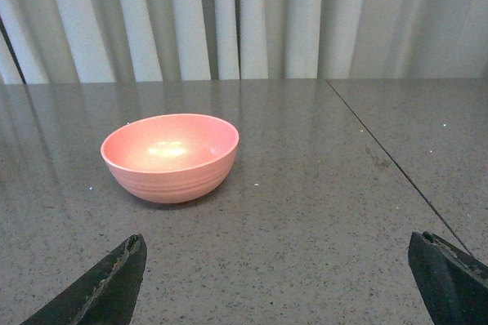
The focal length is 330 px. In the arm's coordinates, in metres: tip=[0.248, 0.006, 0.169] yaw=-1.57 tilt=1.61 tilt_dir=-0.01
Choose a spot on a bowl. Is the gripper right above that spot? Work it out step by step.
Bowl: at (171, 157)
Spot straight below the gripper: below the picture
Error right in the picture: about -0.094 m
Error up in the picture: about 0.266 m
Picture right, in the arm's axes = (cos(yaw), sin(yaw)) = (cos(-1.57), sin(-1.57)) = (0.001, -1.000)
Picture up, in the arm's axes = (-sin(yaw), cos(yaw)) = (1.000, 0.001)
Move = error right * picture right + error up * picture up = -0.094 * (0.001, -1.000) + 0.266 * (1.000, 0.001) = (0.266, 0.094) m
New position = tip + move = (0.248, 0.006) + (0.266, 0.094) = (0.514, 0.100) m
Length of the move = sqrt(0.266^2 + 0.094^2) = 0.282 m
Lined up (within 0.02 m)? 0.282 >= 0.02, so no
